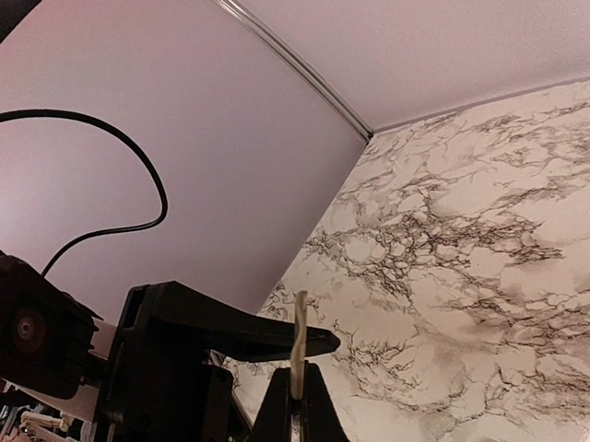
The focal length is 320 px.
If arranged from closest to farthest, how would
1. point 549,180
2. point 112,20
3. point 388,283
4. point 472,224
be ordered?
1. point 549,180
2. point 472,224
3. point 388,283
4. point 112,20

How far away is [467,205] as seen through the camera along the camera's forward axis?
40.7 centimetres

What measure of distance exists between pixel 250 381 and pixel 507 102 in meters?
0.698

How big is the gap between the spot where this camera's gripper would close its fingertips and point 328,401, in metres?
0.024

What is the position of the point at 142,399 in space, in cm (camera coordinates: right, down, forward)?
(-6.1, 7.5, 10.9)

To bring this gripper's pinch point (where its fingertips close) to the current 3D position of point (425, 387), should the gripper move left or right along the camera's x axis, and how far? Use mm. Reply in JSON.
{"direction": "right", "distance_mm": 147}

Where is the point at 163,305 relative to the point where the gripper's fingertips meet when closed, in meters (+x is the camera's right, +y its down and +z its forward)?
(-0.056, -0.014, 0.033)

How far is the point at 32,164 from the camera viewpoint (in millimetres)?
542

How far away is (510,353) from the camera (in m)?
0.238

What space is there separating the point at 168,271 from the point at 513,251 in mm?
657

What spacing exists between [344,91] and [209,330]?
0.817 m

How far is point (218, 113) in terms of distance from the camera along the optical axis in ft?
2.395

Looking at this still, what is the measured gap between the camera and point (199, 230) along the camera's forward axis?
2.334 ft

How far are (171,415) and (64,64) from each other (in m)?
0.787

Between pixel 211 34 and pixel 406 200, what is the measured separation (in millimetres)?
630

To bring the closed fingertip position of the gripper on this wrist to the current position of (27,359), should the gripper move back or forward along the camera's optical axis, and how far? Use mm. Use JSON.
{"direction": "back", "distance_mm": 25}

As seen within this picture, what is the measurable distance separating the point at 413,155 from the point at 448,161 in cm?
11.0

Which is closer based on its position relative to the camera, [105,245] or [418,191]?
[418,191]

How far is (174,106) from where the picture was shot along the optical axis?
2.239ft

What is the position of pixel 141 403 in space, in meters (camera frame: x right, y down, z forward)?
(-0.061, 0.077, 0.107)

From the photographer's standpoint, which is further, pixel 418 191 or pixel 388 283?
pixel 418 191

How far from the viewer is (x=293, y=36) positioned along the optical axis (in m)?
0.733

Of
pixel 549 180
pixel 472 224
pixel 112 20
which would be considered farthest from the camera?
pixel 112 20

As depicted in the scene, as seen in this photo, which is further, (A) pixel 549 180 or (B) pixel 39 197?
(B) pixel 39 197

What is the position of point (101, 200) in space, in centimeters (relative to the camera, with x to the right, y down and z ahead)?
(-40.8, -4.0, 61.6)

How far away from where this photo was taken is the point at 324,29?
0.654 m

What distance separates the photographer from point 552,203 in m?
0.288
